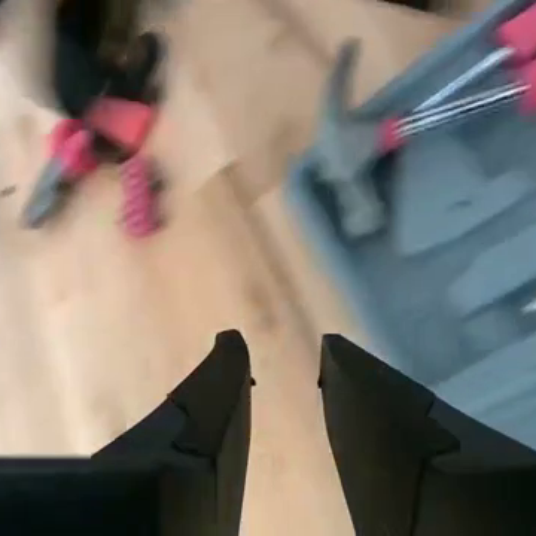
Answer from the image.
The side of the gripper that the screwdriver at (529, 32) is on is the right.
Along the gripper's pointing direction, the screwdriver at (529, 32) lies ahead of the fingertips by 0.109 meters.
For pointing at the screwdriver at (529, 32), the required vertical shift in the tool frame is up.
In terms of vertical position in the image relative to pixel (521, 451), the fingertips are further up.
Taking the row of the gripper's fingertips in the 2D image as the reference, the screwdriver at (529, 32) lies above it.
